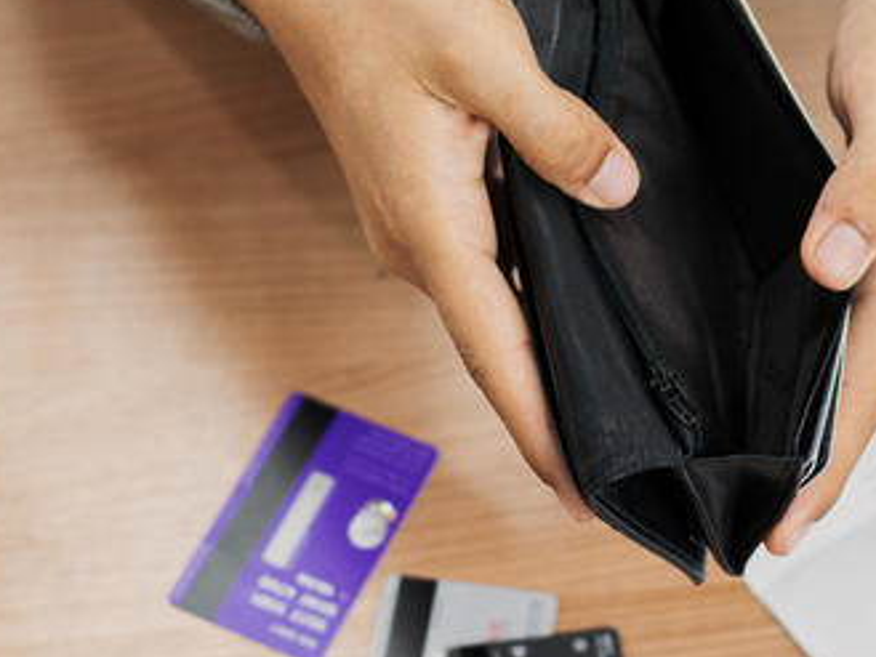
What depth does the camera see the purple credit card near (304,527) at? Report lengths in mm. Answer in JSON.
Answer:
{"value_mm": 631}
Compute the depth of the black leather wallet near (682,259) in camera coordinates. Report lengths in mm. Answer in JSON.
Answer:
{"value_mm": 564}
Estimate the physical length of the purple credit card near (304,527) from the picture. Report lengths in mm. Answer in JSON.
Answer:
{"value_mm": 83}
